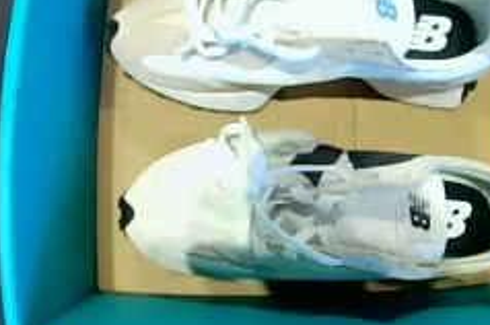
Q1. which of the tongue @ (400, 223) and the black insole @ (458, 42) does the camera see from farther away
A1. The black insole

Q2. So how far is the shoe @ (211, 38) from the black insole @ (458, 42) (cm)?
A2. About 19.1 cm

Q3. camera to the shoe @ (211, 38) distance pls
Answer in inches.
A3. About 9.8 in

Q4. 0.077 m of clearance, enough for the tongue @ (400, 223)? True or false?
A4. True

